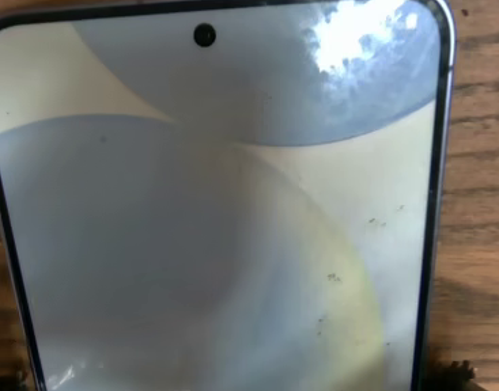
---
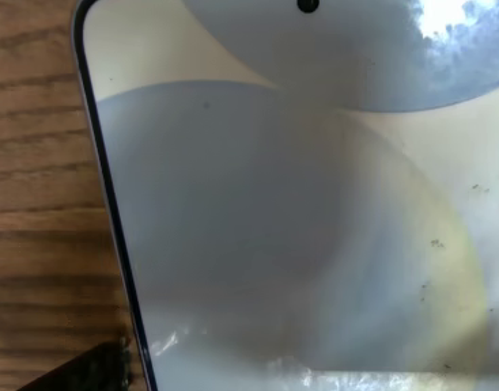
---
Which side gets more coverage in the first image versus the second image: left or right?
right

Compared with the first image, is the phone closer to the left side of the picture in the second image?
no

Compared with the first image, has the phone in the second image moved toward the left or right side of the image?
right

